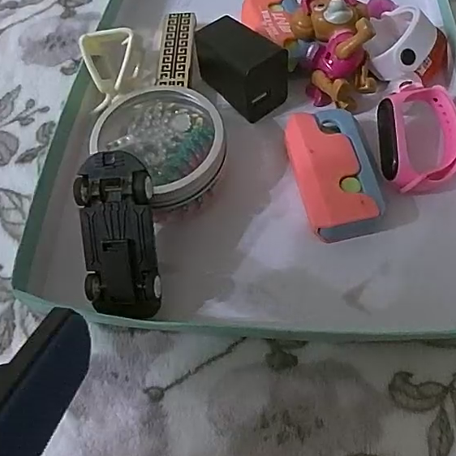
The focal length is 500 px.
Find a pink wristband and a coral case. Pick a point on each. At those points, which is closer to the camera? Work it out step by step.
Pink wristband: pixel (423, 144), depth ≈ 28.9 cm
Coral case: pixel (332, 176), depth ≈ 24.6 cm
Compare the depths: 24.6 < 28.9
Closer to the camera: coral case
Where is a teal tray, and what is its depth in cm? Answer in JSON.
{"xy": [257, 324], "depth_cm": 22.3}
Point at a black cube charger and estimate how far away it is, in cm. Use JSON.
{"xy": [241, 80], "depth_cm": 26.0}
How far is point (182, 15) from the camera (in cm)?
31.7
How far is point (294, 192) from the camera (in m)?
0.264
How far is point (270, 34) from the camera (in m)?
0.299
